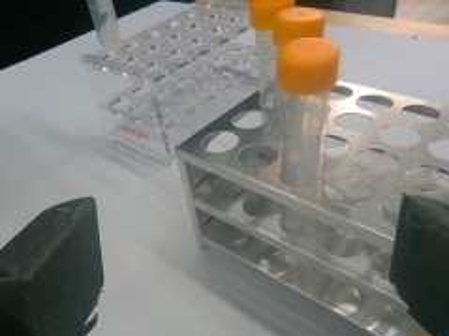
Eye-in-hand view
### Which half of the picture (right or left) would you mask so that the part of the perforated metal rack at (406, 145) disappears?
A) left B) right
B) right

### Suppose the lens faces south horizontally: is the perforated metal rack at (406, 145) more to the east or west of the image centre?
A) west B) east
A) west

